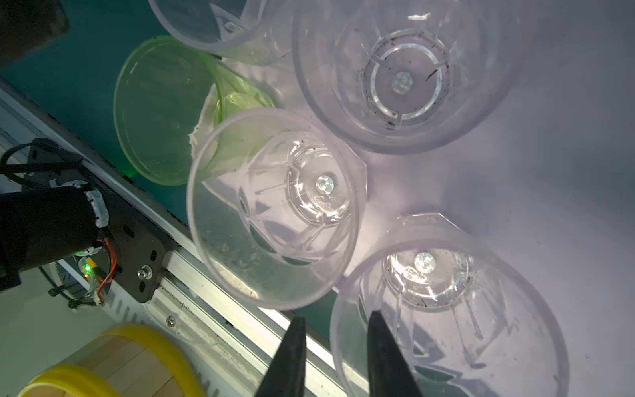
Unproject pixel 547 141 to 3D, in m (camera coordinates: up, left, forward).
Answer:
(0.032, -0.136, 0.150)

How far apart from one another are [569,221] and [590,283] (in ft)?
0.119

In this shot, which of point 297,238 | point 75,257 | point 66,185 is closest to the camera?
point 297,238

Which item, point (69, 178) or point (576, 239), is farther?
point (69, 178)

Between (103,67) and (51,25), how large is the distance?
0.742 ft

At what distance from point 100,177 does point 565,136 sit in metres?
0.386

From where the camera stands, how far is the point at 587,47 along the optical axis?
0.135 m

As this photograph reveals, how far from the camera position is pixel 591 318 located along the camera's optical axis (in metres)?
0.158

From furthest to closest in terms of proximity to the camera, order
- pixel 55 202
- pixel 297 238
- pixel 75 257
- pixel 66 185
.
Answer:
pixel 75 257 → pixel 66 185 → pixel 55 202 → pixel 297 238

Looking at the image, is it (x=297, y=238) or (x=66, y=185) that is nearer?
(x=297, y=238)

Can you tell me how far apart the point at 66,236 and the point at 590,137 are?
1.269 ft

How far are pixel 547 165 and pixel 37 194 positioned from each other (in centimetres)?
37.8

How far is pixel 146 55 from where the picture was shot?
0.145m

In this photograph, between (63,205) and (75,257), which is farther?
(75,257)

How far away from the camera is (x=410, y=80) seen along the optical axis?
168 mm

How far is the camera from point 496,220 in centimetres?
16.6

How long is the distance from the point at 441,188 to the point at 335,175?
7.3cm

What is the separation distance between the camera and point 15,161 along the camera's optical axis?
0.305 m

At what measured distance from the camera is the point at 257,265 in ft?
0.473

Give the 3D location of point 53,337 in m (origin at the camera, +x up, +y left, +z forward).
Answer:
(-0.156, 0.319, 0.360)

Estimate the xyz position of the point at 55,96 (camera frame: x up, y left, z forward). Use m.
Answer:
(0.103, 0.281, 0.296)

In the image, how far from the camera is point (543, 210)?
157mm

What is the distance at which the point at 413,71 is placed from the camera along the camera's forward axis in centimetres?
16.7
